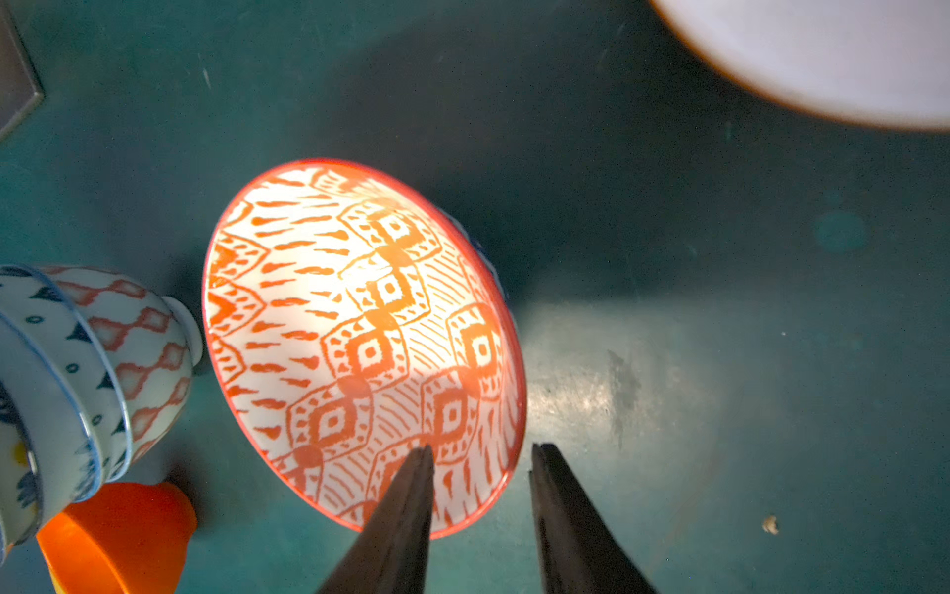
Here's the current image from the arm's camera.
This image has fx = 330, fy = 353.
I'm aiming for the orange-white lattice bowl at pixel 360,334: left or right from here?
left
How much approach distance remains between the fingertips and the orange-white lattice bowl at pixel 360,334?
5.3 centimeters
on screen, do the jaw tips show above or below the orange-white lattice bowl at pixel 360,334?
below
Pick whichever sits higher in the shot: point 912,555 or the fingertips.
the fingertips
